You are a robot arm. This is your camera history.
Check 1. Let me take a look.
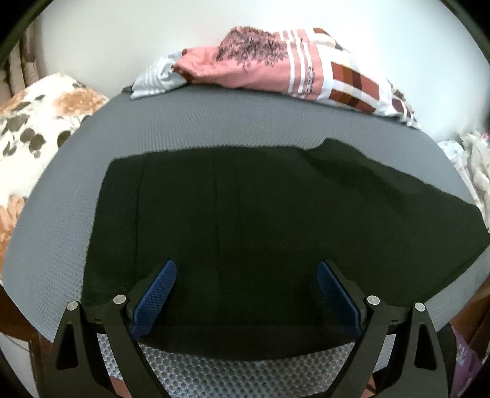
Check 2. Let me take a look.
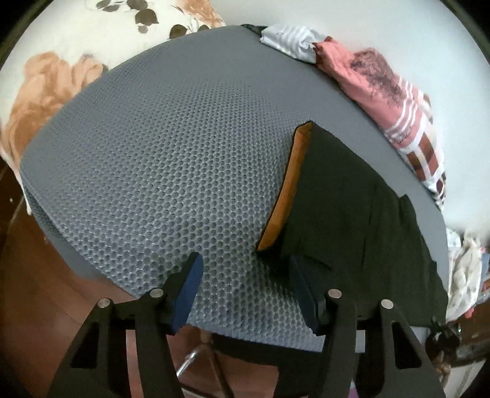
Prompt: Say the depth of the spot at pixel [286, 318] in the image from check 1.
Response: 4.2 in

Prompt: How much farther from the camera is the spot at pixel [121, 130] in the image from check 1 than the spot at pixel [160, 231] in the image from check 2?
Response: 5.6 in

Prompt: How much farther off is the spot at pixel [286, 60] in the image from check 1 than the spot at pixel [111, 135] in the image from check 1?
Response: 1.8 in

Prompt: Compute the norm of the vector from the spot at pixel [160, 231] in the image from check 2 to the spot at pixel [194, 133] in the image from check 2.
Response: 3.7 in

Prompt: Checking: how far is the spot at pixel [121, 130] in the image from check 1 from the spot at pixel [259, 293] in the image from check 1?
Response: 13.3 in

